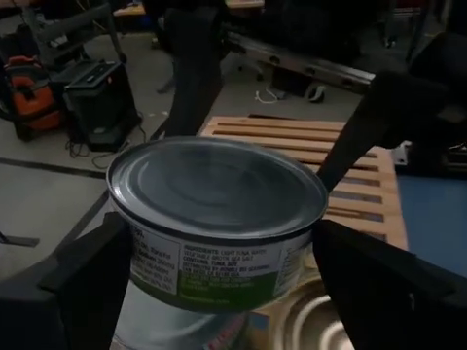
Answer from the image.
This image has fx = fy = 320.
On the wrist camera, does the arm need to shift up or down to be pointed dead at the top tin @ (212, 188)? To aim directly at the top tin @ (212, 188), the end effector must shift, in its own camera frame, up.
